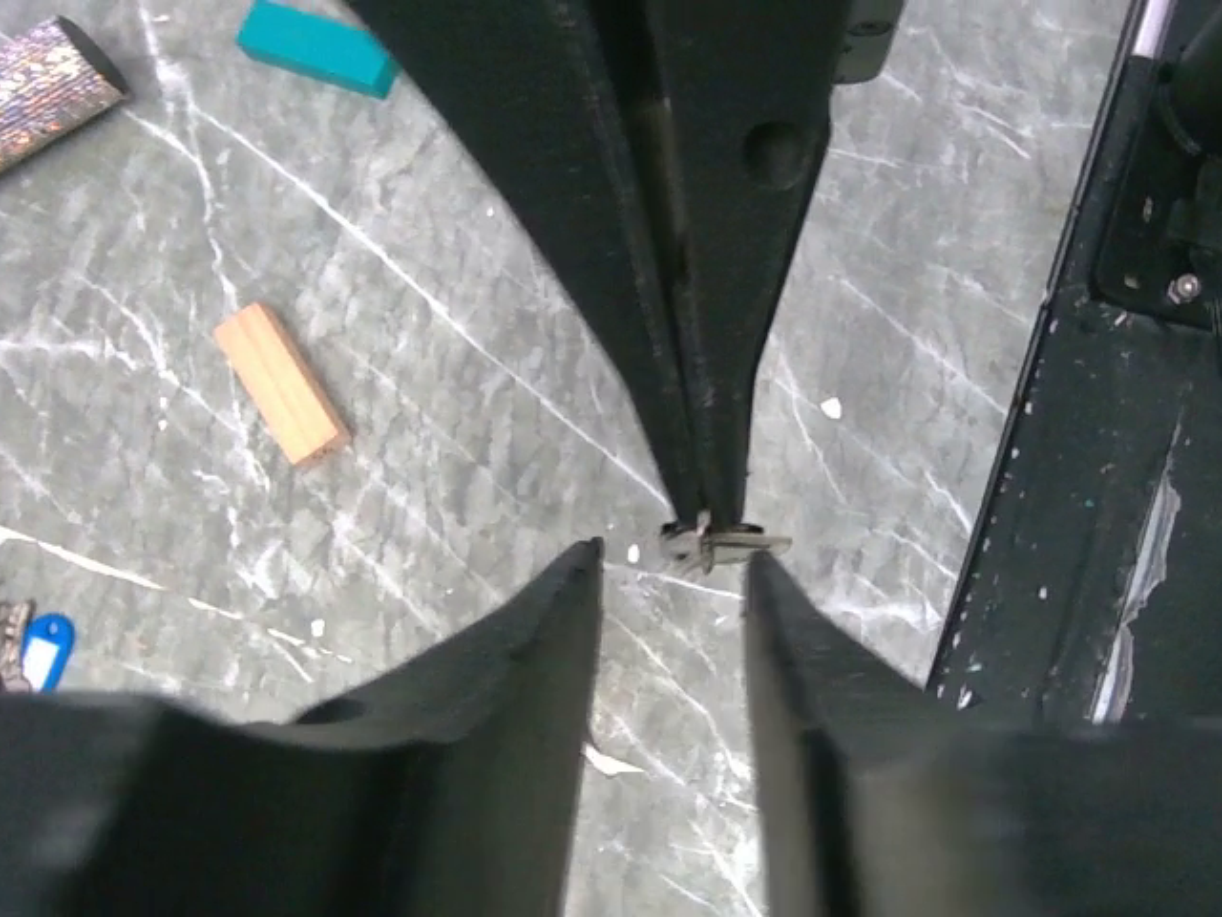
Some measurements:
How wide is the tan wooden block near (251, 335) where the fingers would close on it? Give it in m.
about 0.028 metres
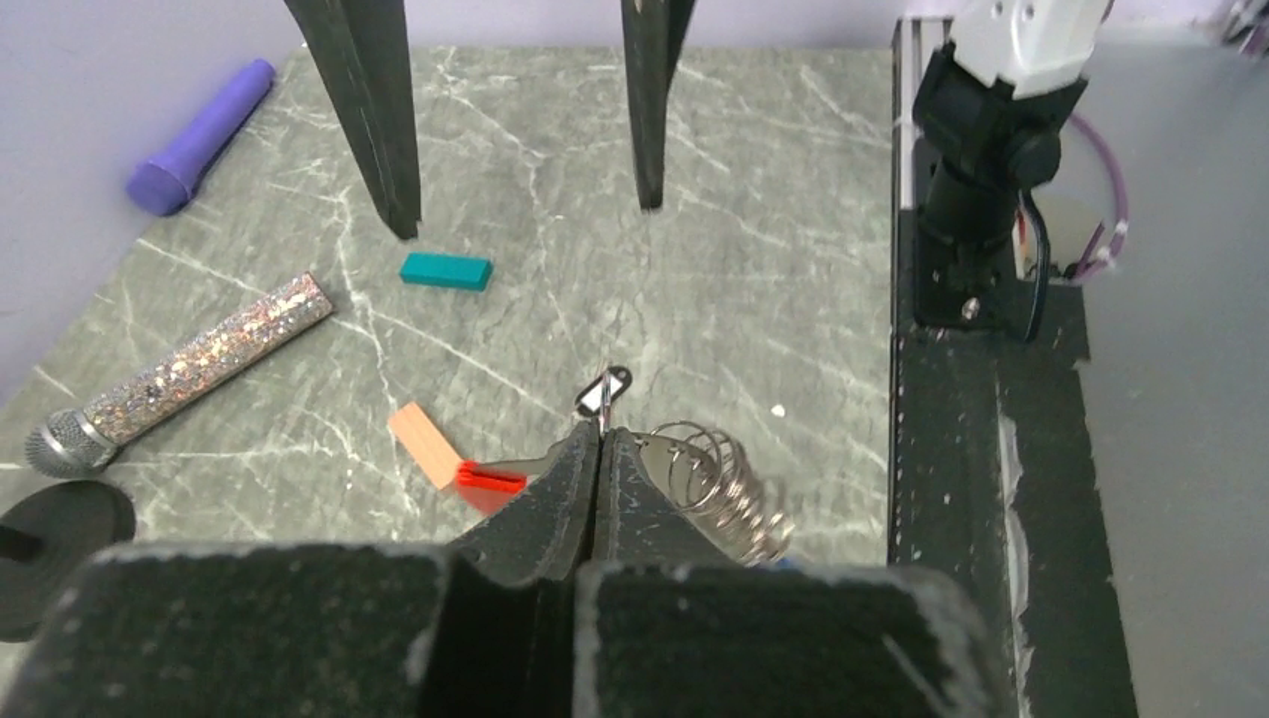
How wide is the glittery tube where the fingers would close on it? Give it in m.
about 0.039 metres
